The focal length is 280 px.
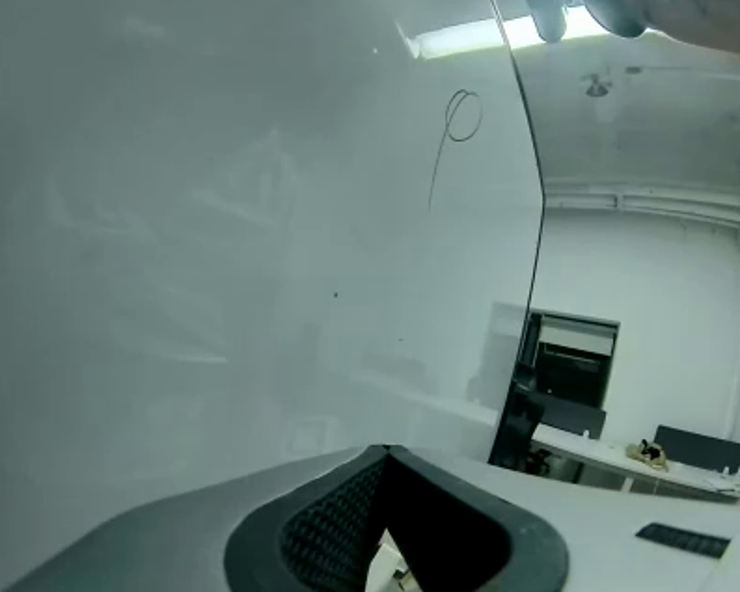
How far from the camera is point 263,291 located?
12.0 centimetres

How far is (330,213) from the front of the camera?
0.142 meters

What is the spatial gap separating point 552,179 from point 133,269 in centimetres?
319.3

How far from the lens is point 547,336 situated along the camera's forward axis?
96.38 inches

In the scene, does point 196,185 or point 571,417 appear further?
point 571,417

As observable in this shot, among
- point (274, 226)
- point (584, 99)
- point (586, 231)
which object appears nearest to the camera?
point (274, 226)

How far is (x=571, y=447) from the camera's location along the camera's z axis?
1.576 meters

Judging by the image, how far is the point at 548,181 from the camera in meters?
2.434

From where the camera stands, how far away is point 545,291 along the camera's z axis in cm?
248.0

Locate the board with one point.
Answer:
(122, 203)

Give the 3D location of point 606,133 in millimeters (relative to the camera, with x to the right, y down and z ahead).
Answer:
(1952, -1389, 1720)

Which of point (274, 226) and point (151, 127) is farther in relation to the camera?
point (274, 226)

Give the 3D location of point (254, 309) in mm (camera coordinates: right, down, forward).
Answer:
(-50, 6, 118)

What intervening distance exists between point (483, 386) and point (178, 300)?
0.501 meters

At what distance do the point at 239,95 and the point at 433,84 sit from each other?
0.173 meters

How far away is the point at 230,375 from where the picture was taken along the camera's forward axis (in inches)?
4.41

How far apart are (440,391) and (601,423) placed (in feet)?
8.241

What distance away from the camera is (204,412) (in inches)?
4.08
